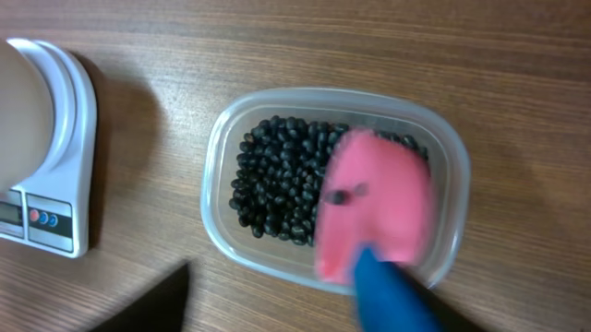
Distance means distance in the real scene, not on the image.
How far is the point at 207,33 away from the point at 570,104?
0.968ft

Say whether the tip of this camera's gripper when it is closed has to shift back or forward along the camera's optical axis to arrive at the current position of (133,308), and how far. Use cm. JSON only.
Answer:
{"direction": "back", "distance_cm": 3.3}

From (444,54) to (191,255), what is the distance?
0.924ft

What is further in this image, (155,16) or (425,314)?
(155,16)

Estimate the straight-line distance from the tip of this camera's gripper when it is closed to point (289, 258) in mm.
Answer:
110

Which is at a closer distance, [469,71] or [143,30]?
[469,71]

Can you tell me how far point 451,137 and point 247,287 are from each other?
0.697 ft

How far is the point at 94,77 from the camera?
1.044ft

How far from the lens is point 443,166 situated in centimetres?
16.9

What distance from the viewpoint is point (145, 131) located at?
302 mm

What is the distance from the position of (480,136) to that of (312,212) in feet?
0.450

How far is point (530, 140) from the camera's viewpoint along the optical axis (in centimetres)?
21.3

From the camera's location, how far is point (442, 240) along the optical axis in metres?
0.166

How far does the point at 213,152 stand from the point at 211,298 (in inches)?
6.37

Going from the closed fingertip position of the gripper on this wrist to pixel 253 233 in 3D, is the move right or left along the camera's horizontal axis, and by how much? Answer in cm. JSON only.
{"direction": "left", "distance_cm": 2.8}

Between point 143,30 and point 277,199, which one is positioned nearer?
point 277,199

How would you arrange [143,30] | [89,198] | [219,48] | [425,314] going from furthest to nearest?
1. [89,198]
2. [143,30]
3. [219,48]
4. [425,314]

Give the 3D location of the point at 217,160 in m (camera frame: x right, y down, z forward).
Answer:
(-0.051, -0.003, 0.203)

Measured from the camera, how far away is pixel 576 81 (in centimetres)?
20.5

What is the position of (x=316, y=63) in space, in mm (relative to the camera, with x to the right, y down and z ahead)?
(20, -87, 254)

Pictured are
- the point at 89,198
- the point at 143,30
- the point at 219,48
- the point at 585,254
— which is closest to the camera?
the point at 585,254

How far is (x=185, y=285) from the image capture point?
0.258 ft

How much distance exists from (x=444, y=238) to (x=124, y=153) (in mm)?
301

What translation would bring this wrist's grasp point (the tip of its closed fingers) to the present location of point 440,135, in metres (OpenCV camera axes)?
(0.082, -0.052, 0.070)

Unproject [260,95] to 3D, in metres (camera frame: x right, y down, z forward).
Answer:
(-0.020, -0.044, 0.189)

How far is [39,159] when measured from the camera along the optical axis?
0.277 meters

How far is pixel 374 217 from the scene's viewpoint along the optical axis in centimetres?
16.0
